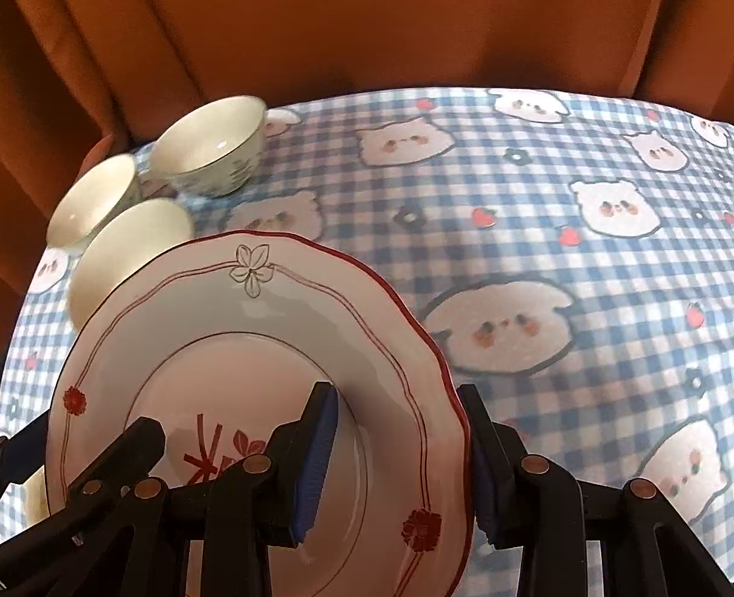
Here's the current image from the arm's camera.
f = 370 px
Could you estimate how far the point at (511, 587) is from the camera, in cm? 16.4 centimeters.
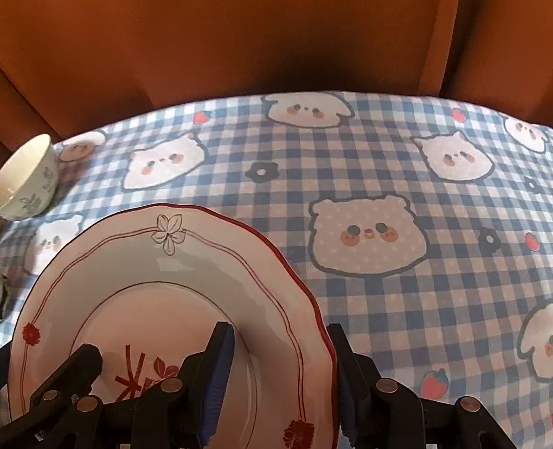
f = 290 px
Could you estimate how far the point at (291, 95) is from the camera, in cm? 33.8 centimeters.
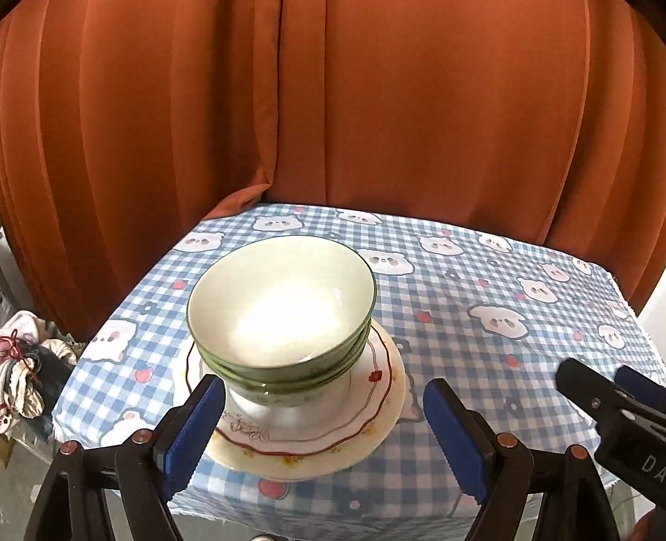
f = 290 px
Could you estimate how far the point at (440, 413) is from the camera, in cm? 9.0 centimeters.
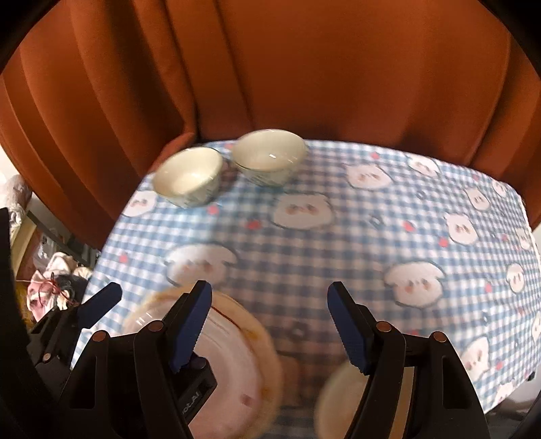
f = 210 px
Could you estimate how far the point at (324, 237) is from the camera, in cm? 30.2 centimeters.
